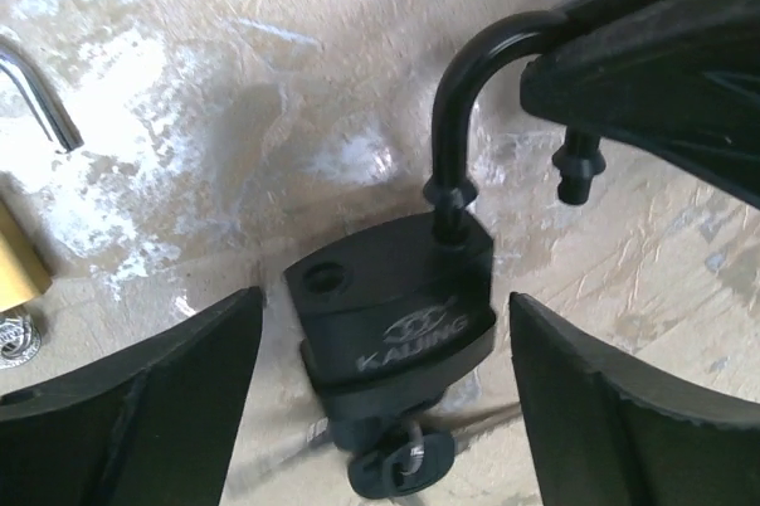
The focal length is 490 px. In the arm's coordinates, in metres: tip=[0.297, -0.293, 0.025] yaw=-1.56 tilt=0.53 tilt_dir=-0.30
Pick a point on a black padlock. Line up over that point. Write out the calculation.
Black padlock: pixel (378, 319)
Where the gripper would land: (383, 300)
Offset right in the picture ≈ -0.005 m
Offset up in the picture ≈ 0.010 m (as if seen from straight overhead; perspective puts the point's pixel below the landing spot)
Picture right, in the arm's axes = (cos(yaw), sin(yaw)) = (cos(-1.56), sin(-1.56)) = (0.011, -1.000)
Picture up, in the arm's axes = (-sin(yaw), cos(yaw)) = (1.000, 0.011)
Move = offset right · picture right + offset up · picture up = -0.005 · (0.011, -1.000) + 0.010 · (1.000, 0.011) = (0.010, 0.005) m
Target = tip + move = (0.297, -0.293) + (0.010, 0.005) = (0.307, -0.288) m
Distance to move = √(0.010² + 0.005²) = 0.011 m
Lined up to begin with (within 0.02 m)? 0.011 < 0.02, so yes
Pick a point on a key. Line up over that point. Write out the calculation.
Key: pixel (400, 463)
Where the gripper would land: (383, 300)
Offset right in the picture ≈ 0.006 m
Offset up in the picture ≈ -0.067 m
Picture right, in the arm's axes = (cos(yaw), sin(yaw)) = (cos(-1.56), sin(-1.56)) = (0.011, -1.000)
Picture up, in the arm's axes = (-sin(yaw), cos(yaw)) = (1.000, 0.011)
Move = offset right · picture right + offset up · picture up = 0.006 · (0.011, -1.000) + (-0.067) · (1.000, 0.011) = (-0.067, -0.007) m
Target = tip + move = (0.297, -0.293) + (-0.067, -0.007) = (0.230, -0.300) m
Distance to move = √((-0.067)² + (-0.007)²) = 0.067 m
Lined up to begin with (within 0.02 m)? 0.067 ≥ 0.02, so no
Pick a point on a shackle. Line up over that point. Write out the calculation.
Shackle: pixel (467, 71)
Where the gripper would land: (383, 300)
Offset right in the picture ≈ 0.013 m
Offset up in the picture ≈ 0.068 m
Picture right, in the arm's axes = (cos(yaw), sin(yaw)) = (cos(-1.56), sin(-1.56)) = (0.011, -1.000)
Picture up, in the arm's axes = (-sin(yaw), cos(yaw)) = (1.000, 0.011)
Move = offset right · picture right + offset up · picture up = 0.013 · (0.011, -1.000) + 0.068 · (1.000, 0.011) = (0.068, -0.012) m
Target = tip + move = (0.297, -0.293) + (0.068, -0.012) = (0.365, -0.305) m
Distance to move = √(0.068² + (-0.012)²) = 0.069 m
Lined up to begin with (within 0.02 m)? 0.069 ≥ 0.02, so no
